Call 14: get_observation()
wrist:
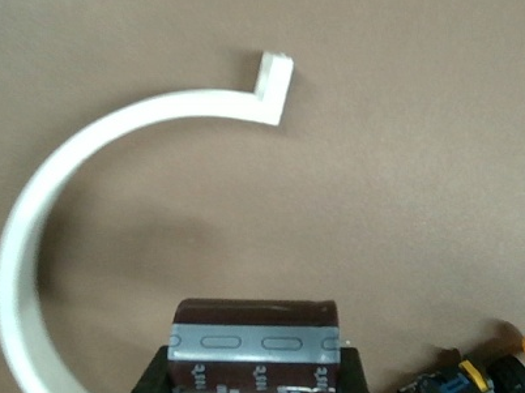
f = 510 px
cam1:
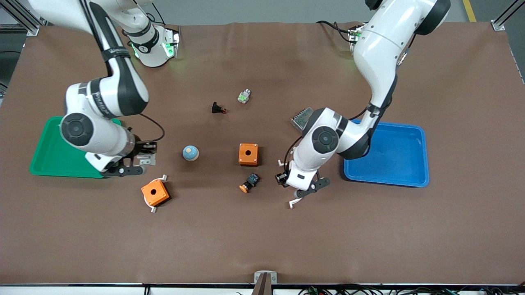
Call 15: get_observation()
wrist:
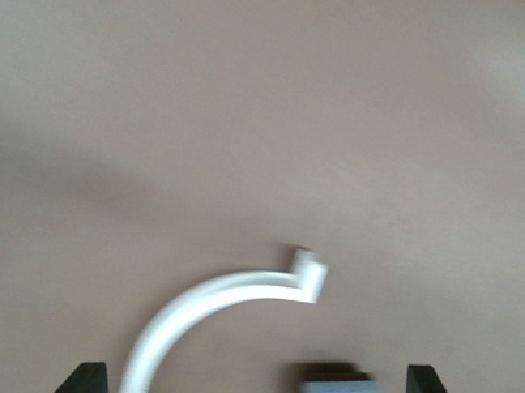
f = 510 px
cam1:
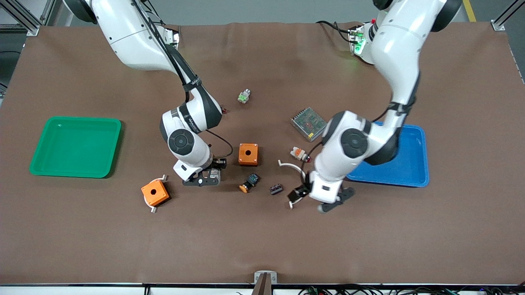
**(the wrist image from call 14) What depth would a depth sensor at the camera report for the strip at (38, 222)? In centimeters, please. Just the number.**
18.9

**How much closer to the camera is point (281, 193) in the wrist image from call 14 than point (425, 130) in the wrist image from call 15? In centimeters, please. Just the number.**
10.4

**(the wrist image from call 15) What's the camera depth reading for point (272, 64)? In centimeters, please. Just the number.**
30.4

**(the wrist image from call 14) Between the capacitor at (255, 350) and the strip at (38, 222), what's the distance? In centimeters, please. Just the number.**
10.2

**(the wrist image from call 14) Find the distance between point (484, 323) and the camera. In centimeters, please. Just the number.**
24.9

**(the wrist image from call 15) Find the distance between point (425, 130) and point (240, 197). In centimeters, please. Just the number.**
12.9

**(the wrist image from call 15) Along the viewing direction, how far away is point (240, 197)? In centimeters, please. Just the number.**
31.0

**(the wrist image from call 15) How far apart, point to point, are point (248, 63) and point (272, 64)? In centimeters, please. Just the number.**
1.4

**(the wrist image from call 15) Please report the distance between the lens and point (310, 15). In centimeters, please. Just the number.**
30.5

